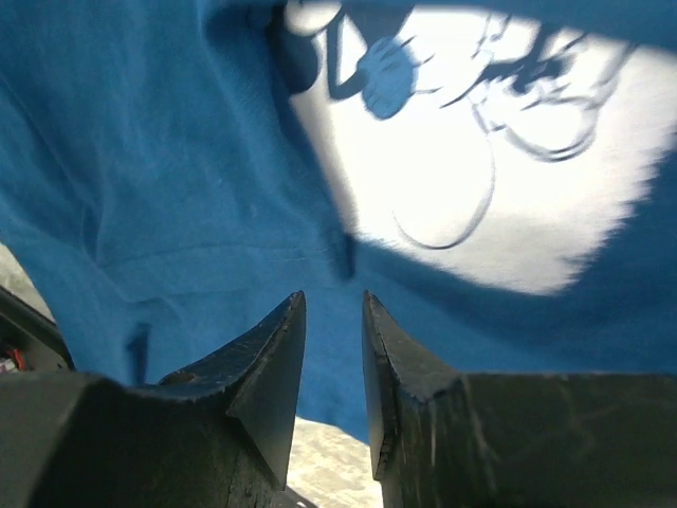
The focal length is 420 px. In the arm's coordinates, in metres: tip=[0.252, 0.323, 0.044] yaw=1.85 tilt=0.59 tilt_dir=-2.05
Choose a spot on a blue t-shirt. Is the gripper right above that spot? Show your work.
Blue t-shirt: pixel (209, 158)
Going straight down, the gripper lands at: (365, 267)
Offset right in the picture ≈ -0.071 m
Offset up in the picture ≈ 0.038 m
Picture right, in the arm's axes = (cos(yaw), sin(yaw)) = (cos(1.85), sin(1.85)) = (-0.276, 0.961)
Picture up, in the arm's axes = (-sin(yaw), cos(yaw)) = (-0.961, -0.276)
Move = offset right × picture right + offset up × picture up = -0.071 × (-0.276, 0.961) + 0.038 × (-0.961, -0.276) = (-0.017, -0.079) m
New position = tip + move = (0.252, 0.323) + (-0.017, -0.079) = (0.235, 0.244) m
Distance to move = √((-0.017)² + (-0.079)²) = 0.081 m
Lined up (within 0.02 m)? 0.081 ≥ 0.02, so no
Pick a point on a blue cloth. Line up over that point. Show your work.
Blue cloth: pixel (167, 209)
Going straight down, the gripper lands at: (365, 267)
Offset right in the picture ≈ -0.102 m
Offset up in the picture ≈ 0.011 m
Picture right, in the arm's axes = (cos(yaw), sin(yaw)) = (cos(1.85), sin(1.85)) = (-0.276, 0.961)
Picture up, in the arm's axes = (-sin(yaw), cos(yaw)) = (-0.961, -0.276)
Move = offset right × picture right + offset up × picture up = -0.102 × (-0.276, 0.961) + 0.011 × (-0.961, -0.276) = (0.018, -0.101) m
New position = tip + move = (0.252, 0.323) + (0.018, -0.101) = (0.270, 0.222) m
Distance to move = √(0.018² + (-0.101)²) = 0.103 m
Lined up to begin with (within 0.02 m)? 0.103 ≥ 0.02, so no
